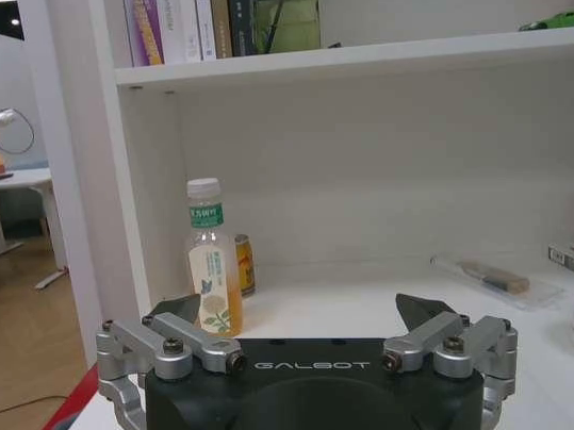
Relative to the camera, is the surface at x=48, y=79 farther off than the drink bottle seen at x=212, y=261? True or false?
True

